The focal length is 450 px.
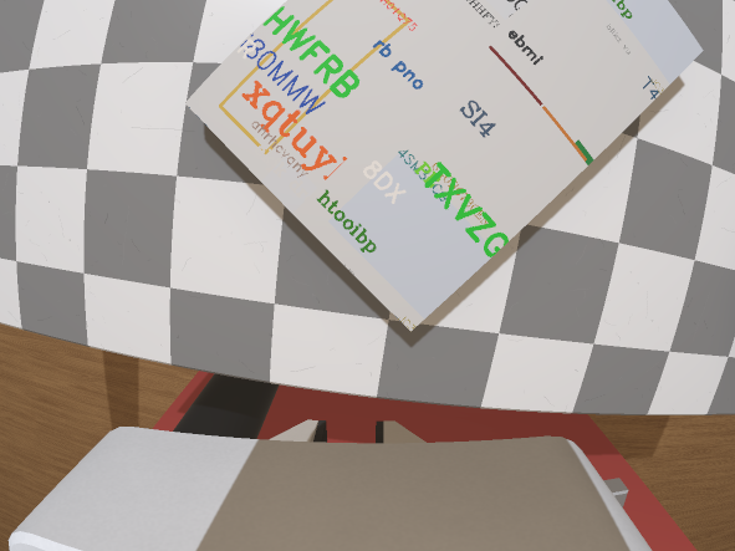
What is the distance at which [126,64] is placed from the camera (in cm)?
18.6

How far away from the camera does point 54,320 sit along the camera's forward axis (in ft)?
0.711

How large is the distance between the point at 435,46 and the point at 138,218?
16.1 cm

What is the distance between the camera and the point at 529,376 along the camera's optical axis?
21.9 centimetres

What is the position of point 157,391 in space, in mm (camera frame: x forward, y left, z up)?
(994, 523, -281)

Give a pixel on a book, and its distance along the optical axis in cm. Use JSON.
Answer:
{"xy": [437, 115], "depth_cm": 17.0}

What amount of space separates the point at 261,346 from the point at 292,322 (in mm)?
21

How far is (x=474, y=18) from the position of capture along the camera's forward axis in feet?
0.525

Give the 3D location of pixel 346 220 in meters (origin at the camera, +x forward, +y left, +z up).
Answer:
(0.180, 0.009, 0.022)

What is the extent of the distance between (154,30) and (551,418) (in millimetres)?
980

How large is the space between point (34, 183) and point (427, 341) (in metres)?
0.234

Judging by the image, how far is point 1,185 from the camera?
199mm

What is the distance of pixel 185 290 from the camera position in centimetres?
21.1

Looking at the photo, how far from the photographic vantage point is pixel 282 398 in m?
0.856

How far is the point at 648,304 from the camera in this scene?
209 mm
